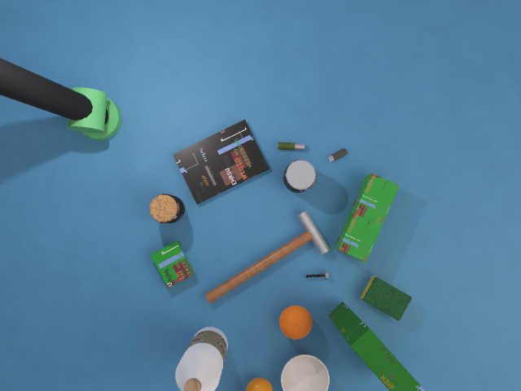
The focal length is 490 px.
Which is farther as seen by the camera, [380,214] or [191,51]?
[191,51]

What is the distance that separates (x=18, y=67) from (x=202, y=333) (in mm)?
675

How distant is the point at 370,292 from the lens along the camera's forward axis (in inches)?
46.07

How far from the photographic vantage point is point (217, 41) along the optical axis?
48.65 inches

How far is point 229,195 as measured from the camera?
121.7 cm

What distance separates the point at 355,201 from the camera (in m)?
1.205

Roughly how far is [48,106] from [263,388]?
77.4 cm

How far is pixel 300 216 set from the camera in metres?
1.190

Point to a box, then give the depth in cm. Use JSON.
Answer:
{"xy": [172, 264], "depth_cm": 118.1}

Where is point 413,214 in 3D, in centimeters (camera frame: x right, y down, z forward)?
(37.6, 4.7, 121.5)

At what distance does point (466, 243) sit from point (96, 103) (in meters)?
0.939

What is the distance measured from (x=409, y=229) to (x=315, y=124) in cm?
34.8

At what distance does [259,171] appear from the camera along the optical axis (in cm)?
120.4

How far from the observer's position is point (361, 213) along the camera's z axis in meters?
1.150

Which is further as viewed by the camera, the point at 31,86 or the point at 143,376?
the point at 143,376

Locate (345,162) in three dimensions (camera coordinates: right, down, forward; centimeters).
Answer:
(21.1, -8.2, 122.1)

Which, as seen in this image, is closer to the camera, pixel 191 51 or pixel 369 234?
pixel 369 234

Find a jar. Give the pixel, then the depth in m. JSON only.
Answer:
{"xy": [299, 176], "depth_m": 1.124}

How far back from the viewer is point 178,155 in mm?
1206
